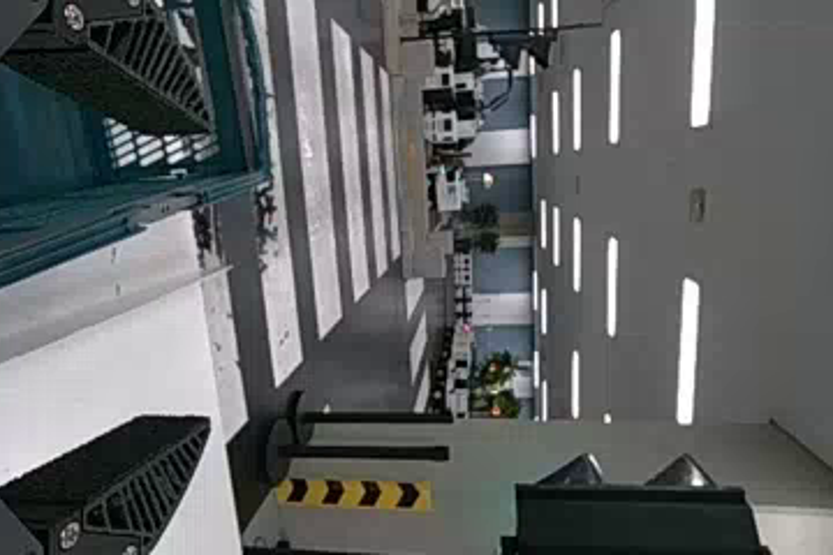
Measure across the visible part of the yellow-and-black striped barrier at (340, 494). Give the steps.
Physical size ~ 77.1 cm
Opposite edges: (278, 493), (431, 496)
Size in pixels = sqrt((431 - 278)**2 + (496 - 493)**2) = 153 px
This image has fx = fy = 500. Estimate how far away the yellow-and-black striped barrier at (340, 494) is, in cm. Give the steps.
Depth = focal length * physical size / size in pixels = 500 * 77.1 / 153 = 252.0 cm
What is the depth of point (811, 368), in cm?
249.8
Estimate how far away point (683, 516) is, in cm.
154.8
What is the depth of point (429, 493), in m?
2.412
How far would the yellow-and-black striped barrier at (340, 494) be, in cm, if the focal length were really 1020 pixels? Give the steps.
Depth = focal length * physical size / size in pixels = 1020 * 77.1 / 153 = 514.0 cm
